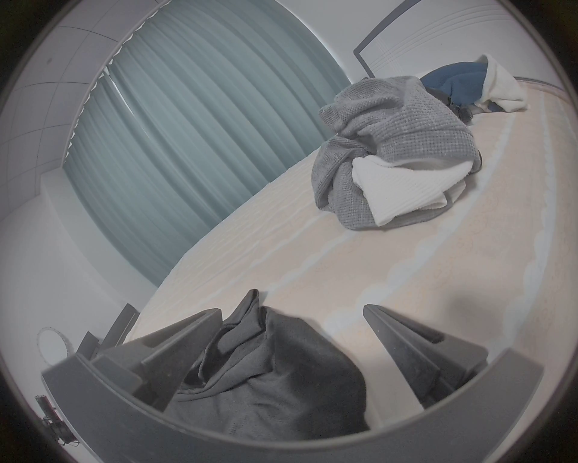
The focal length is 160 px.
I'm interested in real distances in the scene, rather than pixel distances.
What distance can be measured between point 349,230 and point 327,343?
11.6cm

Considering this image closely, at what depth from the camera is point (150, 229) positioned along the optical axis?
4.664 ft

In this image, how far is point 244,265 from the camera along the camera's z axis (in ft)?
0.877

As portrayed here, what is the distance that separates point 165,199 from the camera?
4.229 ft

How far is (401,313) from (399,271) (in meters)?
0.032

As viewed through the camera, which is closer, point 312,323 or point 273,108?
point 312,323

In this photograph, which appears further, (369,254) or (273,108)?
(273,108)

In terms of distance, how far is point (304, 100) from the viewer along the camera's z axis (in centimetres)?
105.8

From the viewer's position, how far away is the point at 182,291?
1.314ft

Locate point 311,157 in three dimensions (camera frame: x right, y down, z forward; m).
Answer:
(0.113, -0.373, 0.737)

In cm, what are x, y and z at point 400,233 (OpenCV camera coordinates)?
(9.8, 0.1, 11.9)

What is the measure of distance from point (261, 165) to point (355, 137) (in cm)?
122.6

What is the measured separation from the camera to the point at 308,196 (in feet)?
1.086

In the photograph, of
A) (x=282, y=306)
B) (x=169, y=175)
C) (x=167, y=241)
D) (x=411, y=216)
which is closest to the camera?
(x=411, y=216)

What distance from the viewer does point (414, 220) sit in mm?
113

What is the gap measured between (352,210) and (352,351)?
125 millimetres

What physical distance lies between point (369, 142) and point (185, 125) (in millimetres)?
1518

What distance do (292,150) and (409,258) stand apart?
1.345m

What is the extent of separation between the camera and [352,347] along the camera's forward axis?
0.259ft

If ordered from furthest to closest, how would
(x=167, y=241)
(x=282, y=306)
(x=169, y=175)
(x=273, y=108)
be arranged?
(x=167, y=241) → (x=169, y=175) → (x=273, y=108) → (x=282, y=306)

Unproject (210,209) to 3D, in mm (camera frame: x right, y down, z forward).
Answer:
(-746, -215, 1392)

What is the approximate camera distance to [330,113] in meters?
0.186

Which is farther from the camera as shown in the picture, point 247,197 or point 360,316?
point 247,197
